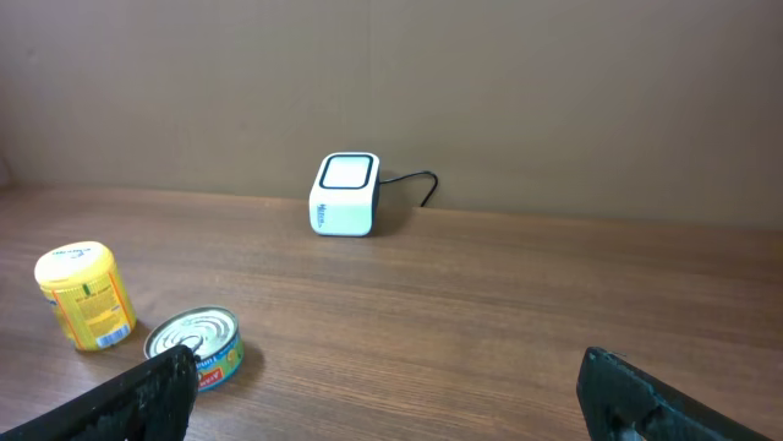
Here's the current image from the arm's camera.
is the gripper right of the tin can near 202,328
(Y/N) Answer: Y
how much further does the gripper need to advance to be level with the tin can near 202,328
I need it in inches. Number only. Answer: 7.9
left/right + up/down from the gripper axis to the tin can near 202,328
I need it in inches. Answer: left by 6.4, then down by 6.3
